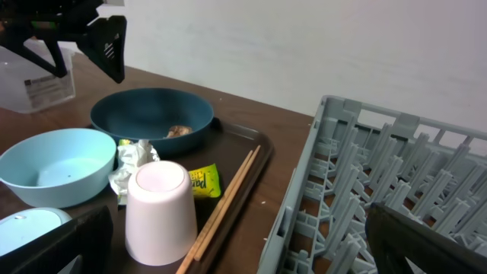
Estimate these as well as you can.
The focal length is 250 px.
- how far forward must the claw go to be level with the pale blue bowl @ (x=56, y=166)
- approx. 20.9 centimeters
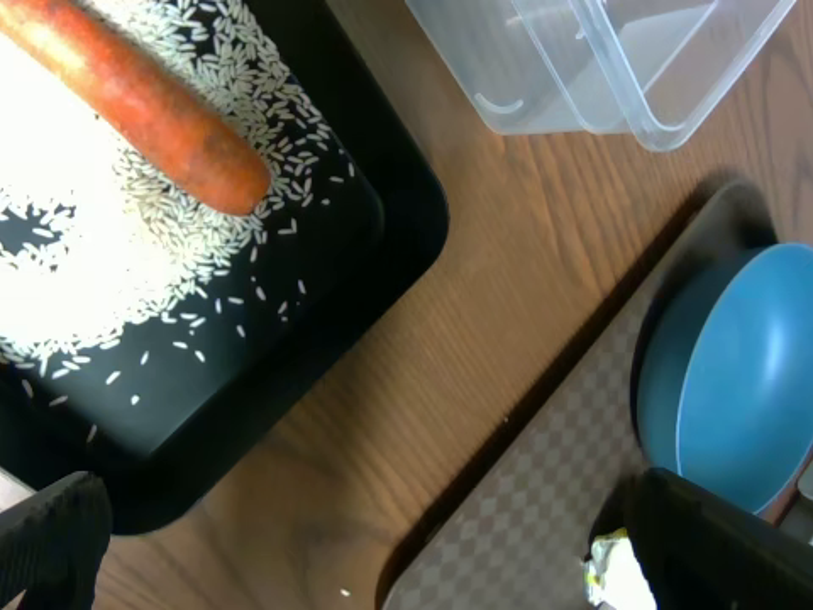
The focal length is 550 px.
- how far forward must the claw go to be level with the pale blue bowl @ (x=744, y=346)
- approx. 29.7 centimeters
